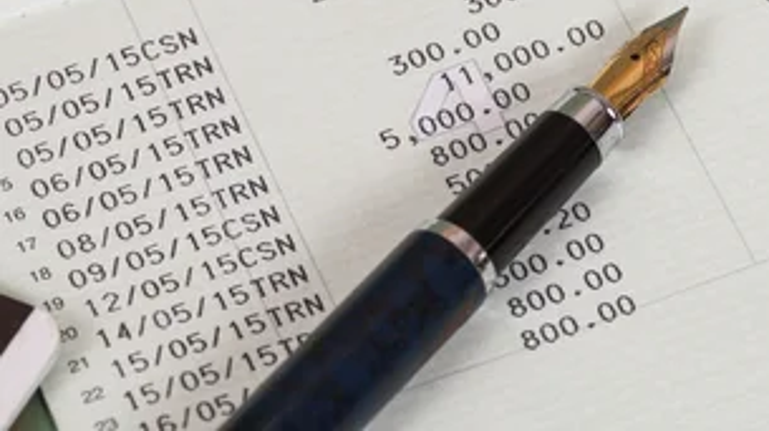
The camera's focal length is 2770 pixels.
Ignore everything else; how wide is the gold pen nib near x=641, y=66?
about 0.7 cm
Check the length of the gold pen nib near x=641, y=66.
about 1.7 cm
In this picture, how far from the camera is the gold pen nib near x=641, y=66?
about 38.6 cm
